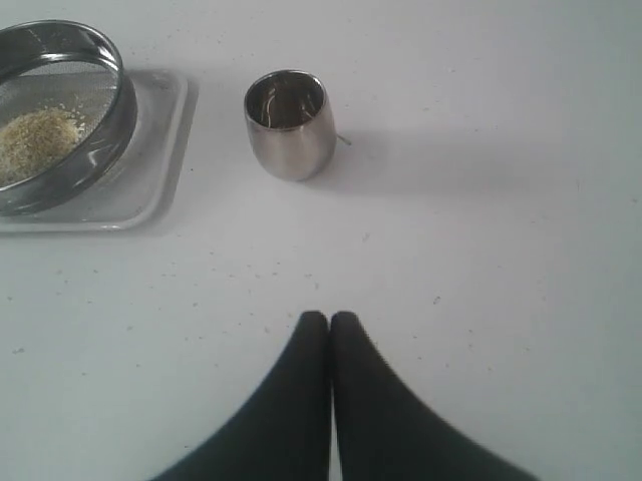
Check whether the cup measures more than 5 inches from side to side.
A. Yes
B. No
B
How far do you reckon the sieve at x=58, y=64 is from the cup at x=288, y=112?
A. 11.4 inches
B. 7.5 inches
A
